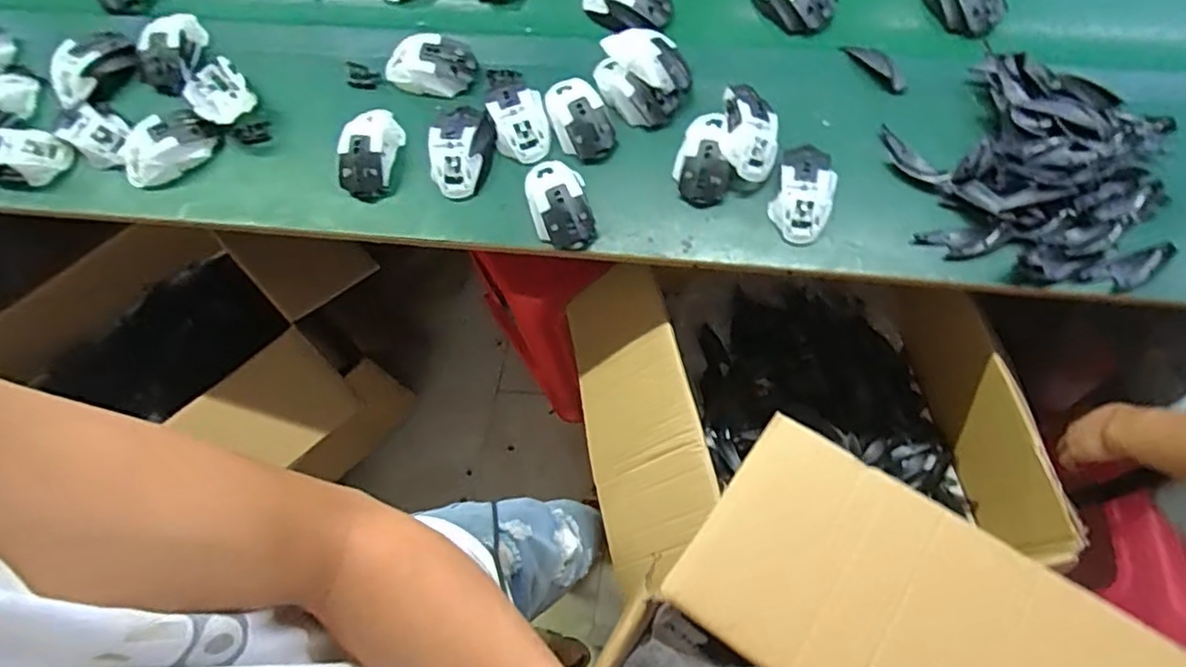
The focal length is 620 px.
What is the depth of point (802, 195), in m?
0.673
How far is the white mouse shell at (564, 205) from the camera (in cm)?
70.1
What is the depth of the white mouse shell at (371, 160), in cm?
73.5
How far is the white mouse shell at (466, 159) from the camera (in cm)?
72.8
